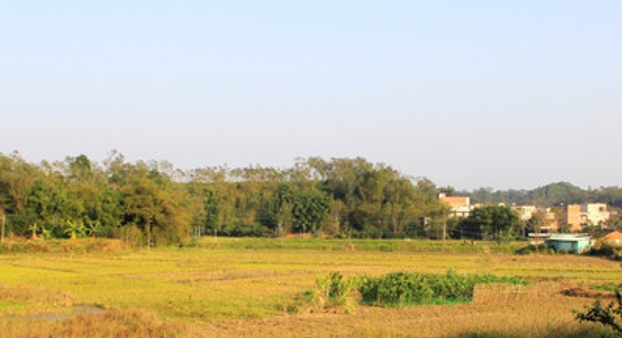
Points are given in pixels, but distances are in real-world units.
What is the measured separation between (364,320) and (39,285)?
52.5 ft

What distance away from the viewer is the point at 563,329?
16.3m

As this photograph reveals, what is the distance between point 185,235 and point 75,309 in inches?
1681

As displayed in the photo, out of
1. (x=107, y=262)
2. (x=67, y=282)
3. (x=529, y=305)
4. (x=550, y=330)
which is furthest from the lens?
(x=107, y=262)

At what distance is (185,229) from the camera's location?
64750 millimetres

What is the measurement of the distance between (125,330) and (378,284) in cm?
1256

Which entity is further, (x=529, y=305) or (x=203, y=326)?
(x=529, y=305)

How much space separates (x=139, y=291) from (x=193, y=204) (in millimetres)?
48893

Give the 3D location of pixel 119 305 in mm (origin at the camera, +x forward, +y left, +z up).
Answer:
(23410, 6609, -4722)

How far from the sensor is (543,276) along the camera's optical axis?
126ft

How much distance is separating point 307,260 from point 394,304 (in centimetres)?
2543

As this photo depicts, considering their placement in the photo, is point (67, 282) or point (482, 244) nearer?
point (67, 282)

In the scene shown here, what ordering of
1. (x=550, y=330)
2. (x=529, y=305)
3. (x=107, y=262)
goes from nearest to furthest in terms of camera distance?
(x=550, y=330)
(x=529, y=305)
(x=107, y=262)

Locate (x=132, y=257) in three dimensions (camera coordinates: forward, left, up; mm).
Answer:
(51348, 13546, -6689)

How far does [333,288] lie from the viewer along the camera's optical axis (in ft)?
79.4

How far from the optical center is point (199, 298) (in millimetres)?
26354

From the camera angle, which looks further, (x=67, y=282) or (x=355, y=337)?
(x=67, y=282)

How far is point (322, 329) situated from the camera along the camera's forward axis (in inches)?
745

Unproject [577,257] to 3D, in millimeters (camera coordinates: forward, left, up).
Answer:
(57274, -22233, -7383)

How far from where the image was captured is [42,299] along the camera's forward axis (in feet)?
82.6

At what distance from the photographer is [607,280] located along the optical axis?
3528 centimetres

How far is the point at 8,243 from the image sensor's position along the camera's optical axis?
52313 millimetres

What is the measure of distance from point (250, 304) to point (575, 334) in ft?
39.8
